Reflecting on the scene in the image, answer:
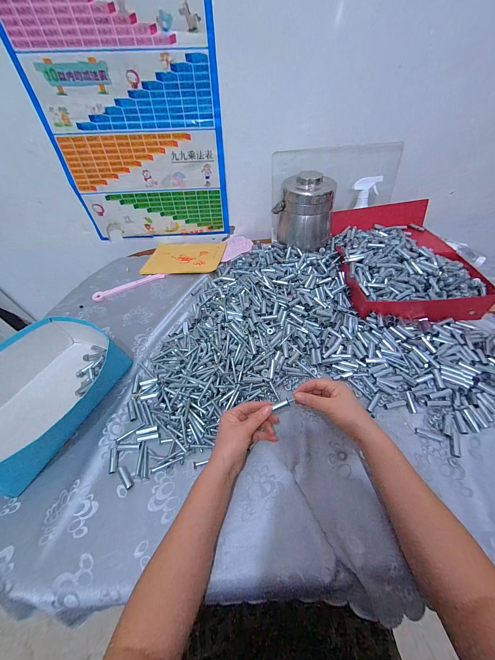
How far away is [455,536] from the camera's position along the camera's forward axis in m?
0.284

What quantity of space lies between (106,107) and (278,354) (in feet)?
2.495

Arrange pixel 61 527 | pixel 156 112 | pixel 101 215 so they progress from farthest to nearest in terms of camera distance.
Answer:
pixel 101 215 → pixel 156 112 → pixel 61 527

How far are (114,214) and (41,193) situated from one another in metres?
0.228

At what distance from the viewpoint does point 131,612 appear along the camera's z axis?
262 millimetres

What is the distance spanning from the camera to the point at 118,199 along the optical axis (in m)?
0.774

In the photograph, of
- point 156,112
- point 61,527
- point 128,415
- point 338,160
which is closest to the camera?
point 61,527

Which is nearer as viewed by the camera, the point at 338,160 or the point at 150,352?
the point at 150,352

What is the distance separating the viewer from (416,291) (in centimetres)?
59.0

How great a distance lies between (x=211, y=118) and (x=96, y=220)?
1.620ft

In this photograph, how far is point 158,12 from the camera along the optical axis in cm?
51.3

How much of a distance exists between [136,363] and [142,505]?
10.81 inches

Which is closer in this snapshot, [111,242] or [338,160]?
[338,160]

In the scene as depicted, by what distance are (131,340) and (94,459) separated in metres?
0.271

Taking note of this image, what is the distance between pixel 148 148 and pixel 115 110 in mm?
101

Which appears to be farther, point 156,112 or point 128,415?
point 156,112

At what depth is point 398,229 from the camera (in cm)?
73.2

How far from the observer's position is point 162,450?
42.4 centimetres

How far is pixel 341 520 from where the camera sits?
0.349 m

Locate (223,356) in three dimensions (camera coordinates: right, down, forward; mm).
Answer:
(-49, 55, 496)

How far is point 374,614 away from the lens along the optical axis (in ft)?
0.979

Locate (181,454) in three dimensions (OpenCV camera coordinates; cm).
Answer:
(-11.3, 21.2, 41.1)

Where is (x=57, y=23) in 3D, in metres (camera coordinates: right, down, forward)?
(-0.404, -0.653, 0.513)
